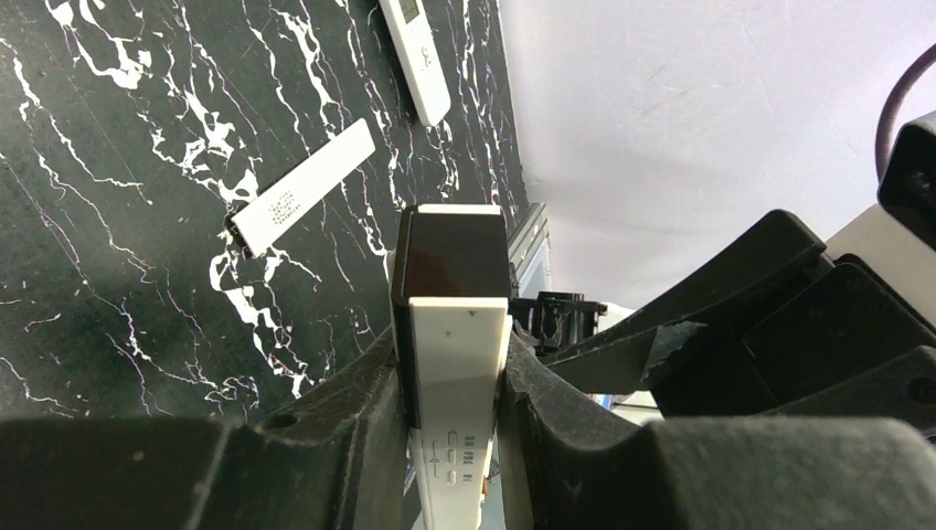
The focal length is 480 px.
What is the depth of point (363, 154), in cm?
38.7
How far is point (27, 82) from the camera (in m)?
0.19
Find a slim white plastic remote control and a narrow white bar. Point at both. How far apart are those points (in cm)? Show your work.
Slim white plastic remote control: pixel (424, 66), depth ≈ 42.8 cm
Narrow white bar: pixel (270, 214), depth ≈ 30.1 cm
Gap across the image ≈ 17.2 cm
Depth gap = 42.8 − 30.1 = 12.7 cm
Straight-line distance = √(gap across the image² + depth gap²) = √(17.2² + 12.7²) = 21.4 cm
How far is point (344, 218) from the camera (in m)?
0.37
